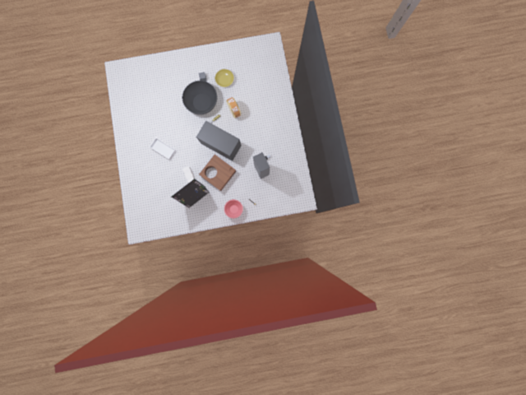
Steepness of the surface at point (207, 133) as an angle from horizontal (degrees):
0 deg
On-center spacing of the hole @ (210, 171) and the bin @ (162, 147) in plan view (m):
0.240 meters
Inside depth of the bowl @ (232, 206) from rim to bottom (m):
0.026 meters
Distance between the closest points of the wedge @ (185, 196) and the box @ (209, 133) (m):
0.151 meters
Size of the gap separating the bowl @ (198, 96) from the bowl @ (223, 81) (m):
0.033 meters
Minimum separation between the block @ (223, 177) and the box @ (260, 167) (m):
0.080 meters
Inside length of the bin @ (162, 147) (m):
0.097 meters
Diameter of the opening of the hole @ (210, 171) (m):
0.053 meters
